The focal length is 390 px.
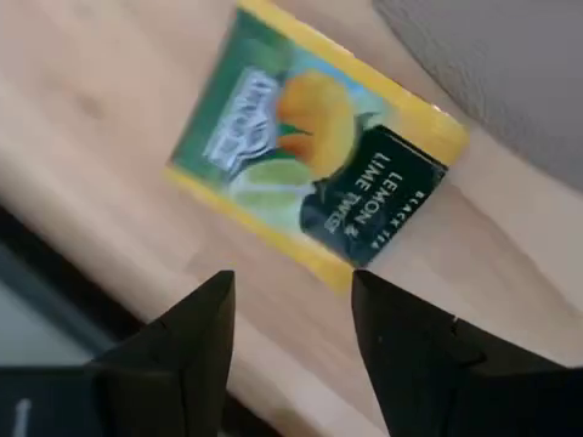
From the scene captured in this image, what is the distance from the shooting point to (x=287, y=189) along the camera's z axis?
12.9cm

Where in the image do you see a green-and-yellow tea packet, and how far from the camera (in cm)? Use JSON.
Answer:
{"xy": [311, 182], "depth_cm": 12.6}

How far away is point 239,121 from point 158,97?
0.100 feet

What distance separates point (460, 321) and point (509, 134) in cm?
6.3

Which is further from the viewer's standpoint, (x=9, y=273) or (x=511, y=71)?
(x=9, y=273)

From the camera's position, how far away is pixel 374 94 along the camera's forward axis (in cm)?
11.3

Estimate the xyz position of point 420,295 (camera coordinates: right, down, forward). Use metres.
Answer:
(0.045, 0.027, 0.141)

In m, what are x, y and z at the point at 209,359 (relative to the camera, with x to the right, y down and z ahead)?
(-0.015, 0.027, 0.073)

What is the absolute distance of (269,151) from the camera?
0.124 meters

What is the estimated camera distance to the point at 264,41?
0.111 metres

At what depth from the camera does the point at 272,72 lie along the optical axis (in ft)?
0.374

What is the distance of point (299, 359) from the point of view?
164 millimetres

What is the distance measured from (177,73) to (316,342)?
11.3 cm

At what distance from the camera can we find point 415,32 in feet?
0.350

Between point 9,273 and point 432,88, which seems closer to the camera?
point 432,88

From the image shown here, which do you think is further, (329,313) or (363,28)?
(329,313)

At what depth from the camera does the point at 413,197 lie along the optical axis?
0.122 m

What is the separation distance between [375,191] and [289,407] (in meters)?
0.112
